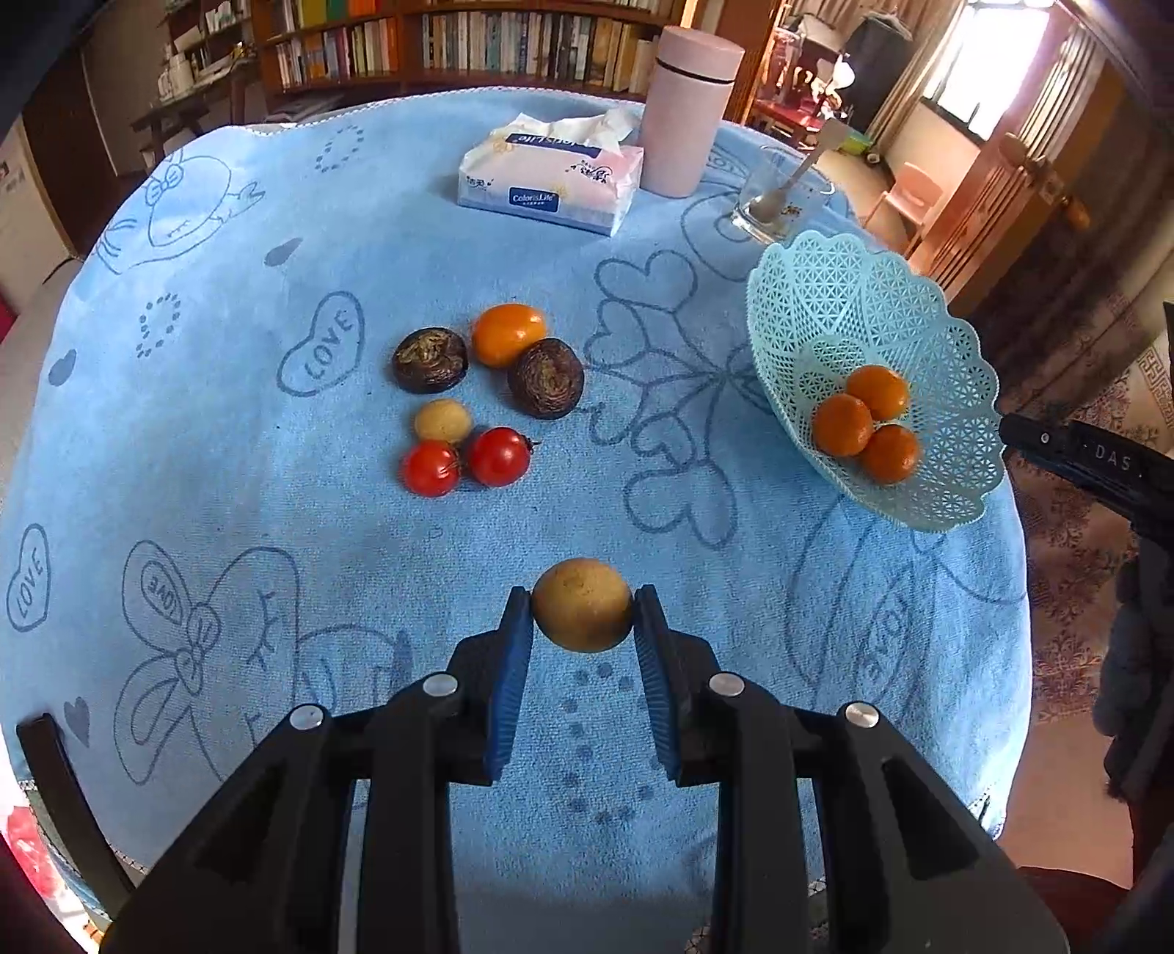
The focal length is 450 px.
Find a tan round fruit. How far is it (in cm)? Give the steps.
Pixel: (582, 602)
Endpoints: (531, 605), (631, 605)
Size in pixels = 631 - 531 = 100 px
Physical size ≈ 2.6 cm
Distance = focal length · physical size / size in pixels = 450 · 2.6 / 100 = 11.7 cm
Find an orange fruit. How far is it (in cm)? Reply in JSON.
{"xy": [507, 335], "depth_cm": 22.4}
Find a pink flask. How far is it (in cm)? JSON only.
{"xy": [688, 110], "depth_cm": 25.3}
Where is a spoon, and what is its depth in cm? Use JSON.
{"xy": [771, 195], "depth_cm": 28.7}
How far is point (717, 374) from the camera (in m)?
0.262
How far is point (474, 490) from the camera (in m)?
0.219
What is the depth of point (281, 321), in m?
0.239
